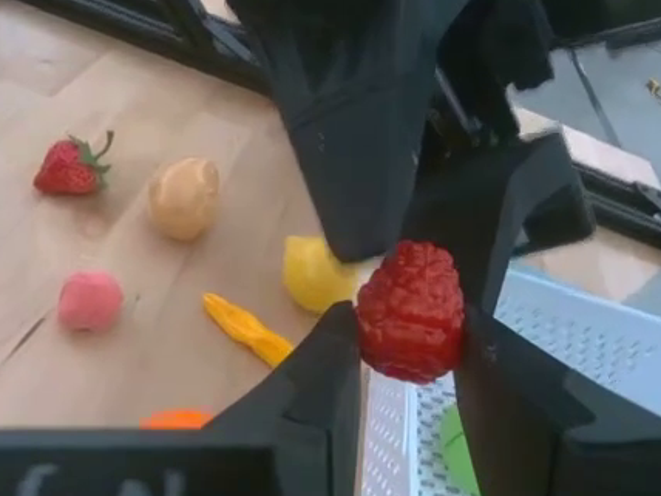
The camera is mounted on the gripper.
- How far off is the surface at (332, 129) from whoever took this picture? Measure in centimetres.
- 10.7 cm.
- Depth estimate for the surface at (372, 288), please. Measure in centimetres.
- Estimated at 9.7 cm.
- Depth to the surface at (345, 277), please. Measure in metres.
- Somewhere near 0.298 m.
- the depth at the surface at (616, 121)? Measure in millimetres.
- The surface at (616, 121) sits about 2782 mm away.
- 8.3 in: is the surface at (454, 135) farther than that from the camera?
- No
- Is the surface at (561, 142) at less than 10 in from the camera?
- Yes
